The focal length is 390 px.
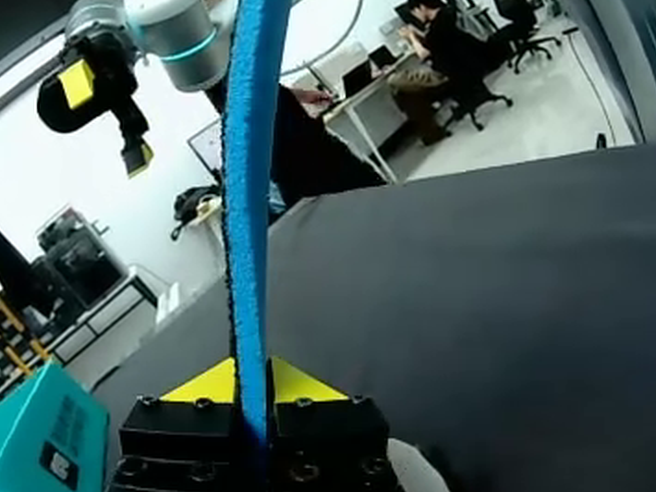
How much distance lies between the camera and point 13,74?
77.58 inches

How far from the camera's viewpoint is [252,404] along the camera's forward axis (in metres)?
0.089

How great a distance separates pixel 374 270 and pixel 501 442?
0.996 ft

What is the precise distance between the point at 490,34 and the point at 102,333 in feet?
15.189

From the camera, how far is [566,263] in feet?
0.923

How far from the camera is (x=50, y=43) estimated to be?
2.059 metres

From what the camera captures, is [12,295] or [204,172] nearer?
[12,295]

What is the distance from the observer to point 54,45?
2.110 m

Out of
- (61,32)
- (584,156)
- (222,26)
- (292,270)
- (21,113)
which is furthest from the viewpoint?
(21,113)

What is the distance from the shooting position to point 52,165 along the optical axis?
2.407m

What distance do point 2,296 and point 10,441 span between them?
2.407 m

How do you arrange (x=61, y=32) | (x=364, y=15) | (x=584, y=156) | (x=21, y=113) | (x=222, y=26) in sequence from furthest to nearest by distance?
1. (x=364, y=15)
2. (x=21, y=113)
3. (x=61, y=32)
4. (x=222, y=26)
5. (x=584, y=156)

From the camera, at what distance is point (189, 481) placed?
2.61 inches

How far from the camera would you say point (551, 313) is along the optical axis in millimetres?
256

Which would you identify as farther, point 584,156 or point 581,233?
point 584,156

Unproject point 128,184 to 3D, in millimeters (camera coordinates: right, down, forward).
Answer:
(-1523, -465, 2693)

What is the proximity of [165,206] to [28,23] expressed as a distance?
1900mm

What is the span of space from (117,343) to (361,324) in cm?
290.3

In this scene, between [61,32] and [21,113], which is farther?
[21,113]

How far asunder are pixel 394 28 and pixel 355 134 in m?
1.573

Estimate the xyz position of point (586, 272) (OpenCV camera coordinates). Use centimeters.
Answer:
(20.5, 2.5, 25.7)

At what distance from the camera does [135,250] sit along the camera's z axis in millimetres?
2728

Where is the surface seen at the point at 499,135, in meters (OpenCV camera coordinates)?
(1.259, -0.742, 2.535)
